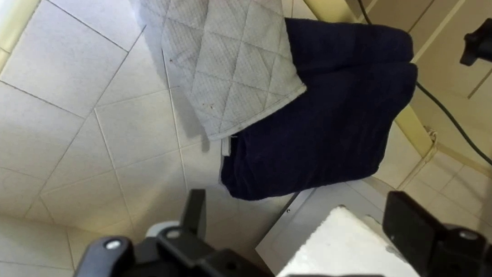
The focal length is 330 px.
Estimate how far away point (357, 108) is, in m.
0.547
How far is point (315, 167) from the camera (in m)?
0.593
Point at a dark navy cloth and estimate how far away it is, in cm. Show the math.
Location: (314, 147)
Endpoints: (287, 193), (364, 25)
Size in pixels = √((364 − 287)² + (193 − 25)²) = 185 px
Real size ≈ 30.3 cm
Depth = focal length × real size / size in pixels = 330 × 30.3 / 185 = 54.0 cm
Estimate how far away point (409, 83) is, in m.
0.536
